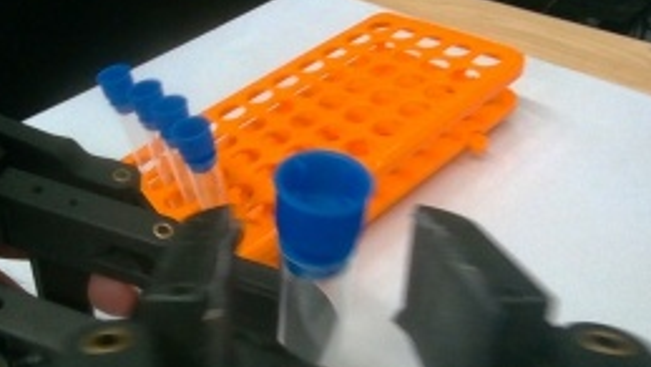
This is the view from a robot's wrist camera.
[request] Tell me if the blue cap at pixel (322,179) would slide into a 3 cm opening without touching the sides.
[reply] Yes
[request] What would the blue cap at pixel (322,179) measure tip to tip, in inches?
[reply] 0.8 in.
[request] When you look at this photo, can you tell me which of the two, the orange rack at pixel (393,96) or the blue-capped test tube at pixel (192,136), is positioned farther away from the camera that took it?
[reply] The orange rack is the farther one.
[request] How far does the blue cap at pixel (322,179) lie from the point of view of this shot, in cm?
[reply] 9.4 cm, roughly.
